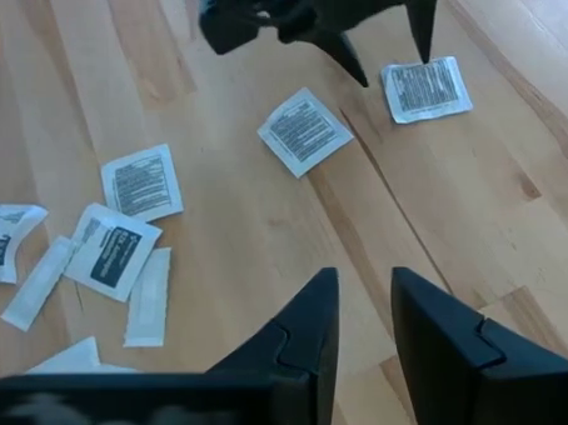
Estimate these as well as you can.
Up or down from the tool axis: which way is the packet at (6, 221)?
Shift down.

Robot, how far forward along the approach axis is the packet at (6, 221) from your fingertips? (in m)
Something like 0.162 m.

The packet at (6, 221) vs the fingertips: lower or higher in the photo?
The packet at (6, 221) is higher in the photo.

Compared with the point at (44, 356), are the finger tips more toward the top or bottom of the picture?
The finger tips are closer to the top edge than the point at (44, 356).

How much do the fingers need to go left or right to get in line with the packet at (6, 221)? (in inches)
That's 9.3 in left.

